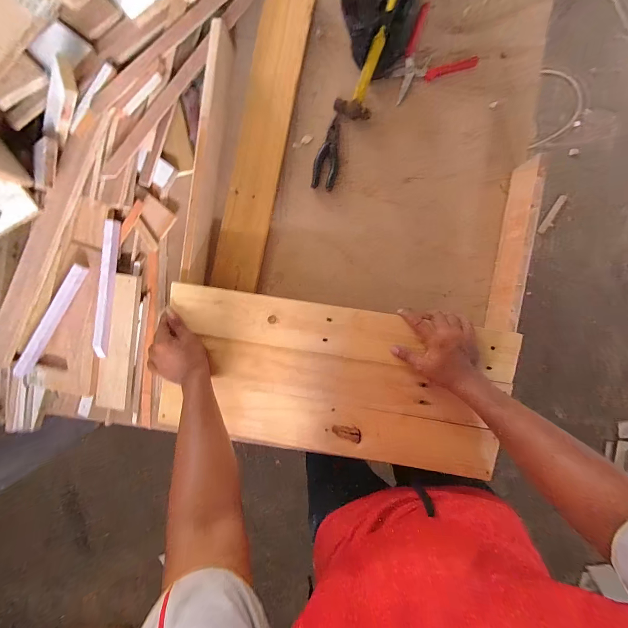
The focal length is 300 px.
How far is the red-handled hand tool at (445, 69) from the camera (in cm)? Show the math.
Edges: (428, 2), (398, 105)
Real size parallel to the image plane ≈ 21.5 cm
Apparent size = √((428 - 398)² + (105 - 2)²) = 107 px
Depth = focal length · real size / apparent size = 300 · 21.5 / 107 = 60.3 cm
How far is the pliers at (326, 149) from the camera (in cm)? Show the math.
Edges: (338, 116), (324, 188)
Real size parallel to the image plane ≈ 15.6 cm
Apparent size = √((338 - 324)² + (188 - 116)²) = 73 px
Depth = focal length · real size / apparent size = 300 · 15.6 / 73 = 64.1 cm
